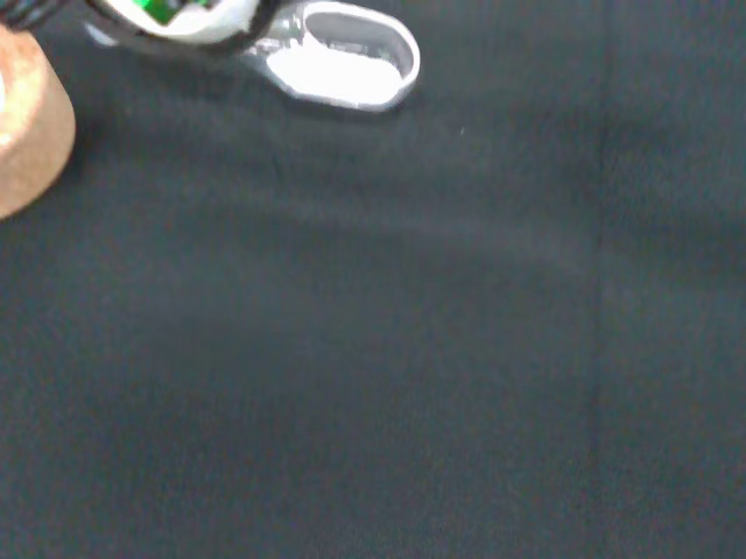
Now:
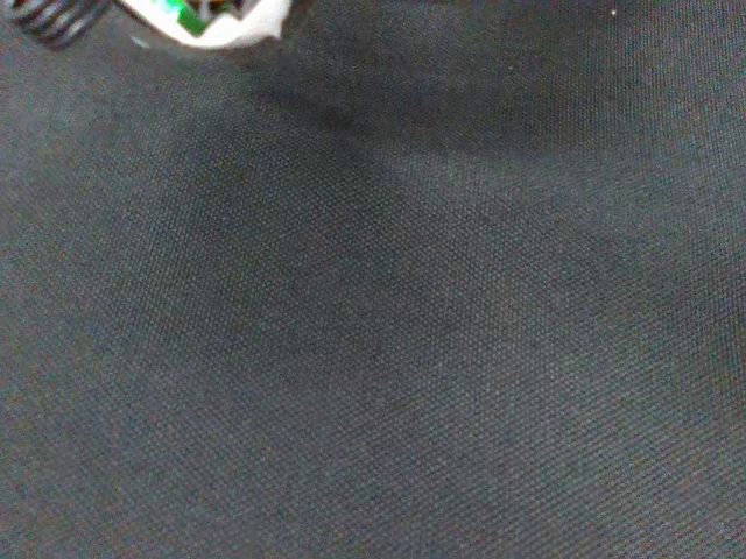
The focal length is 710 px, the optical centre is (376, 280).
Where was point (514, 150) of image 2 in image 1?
[401, 207]
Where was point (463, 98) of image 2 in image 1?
[379, 178]
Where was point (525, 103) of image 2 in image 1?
[409, 181]
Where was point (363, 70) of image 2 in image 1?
[329, 162]
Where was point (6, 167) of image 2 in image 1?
[159, 215]
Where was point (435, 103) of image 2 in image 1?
[365, 181]
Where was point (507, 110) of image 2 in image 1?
[400, 185]
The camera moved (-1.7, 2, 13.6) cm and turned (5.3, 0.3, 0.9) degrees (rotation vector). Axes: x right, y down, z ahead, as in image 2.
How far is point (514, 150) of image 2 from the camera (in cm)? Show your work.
Match in image 1: (401, 207)
Lens distortion: small
With the camera's turn undone = (401, 207) rotated by (-5.3, -0.3, -0.9) degrees = (397, 273)
Parallax in y = 273 - 150 = 123 px
Pixels from centre = 273 - 280 = -7 px
Depth = (focal length × move down - pixels from centre × move ahead) / parallax = (710 × 2 - (-7) × 13.6) / 123 = (1420 - (-95.2)) / 123 = 1515.2 / 123 = 12.3 cm
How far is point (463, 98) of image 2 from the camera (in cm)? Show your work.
Match in image 1: (379, 178)
Lens distortion: small
With the camera's turn undone = (379, 178) rotated by (-5.3, -0.3, -0.9) degrees = (374, 244)
Parallax in y = 244 - 98 = 146 px
Pixels from centre = 244 - 280 = -36 px
Depth = (focal length × move down - pixels from centre × move ahead) / parallax = (710 × 2 - (-36) × 13.6) / 146 = (1420 - (-489.6)) / 146 = 1909.6 / 146 = 13.1 cm
